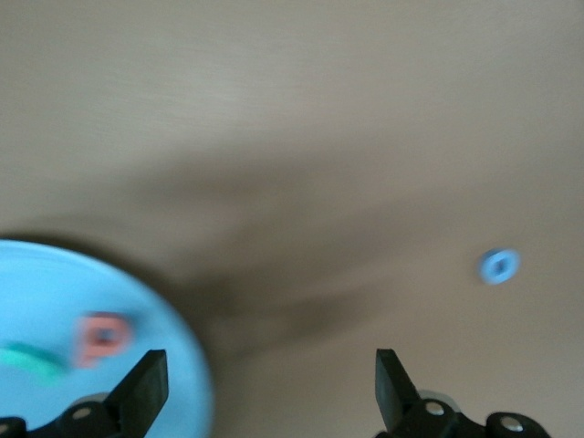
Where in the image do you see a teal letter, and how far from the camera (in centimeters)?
(29,360), 20 cm

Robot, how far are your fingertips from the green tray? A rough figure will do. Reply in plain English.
I can't find the green tray in this picture.

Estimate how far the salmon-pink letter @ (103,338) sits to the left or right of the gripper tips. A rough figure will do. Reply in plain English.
10 cm left, approximately.

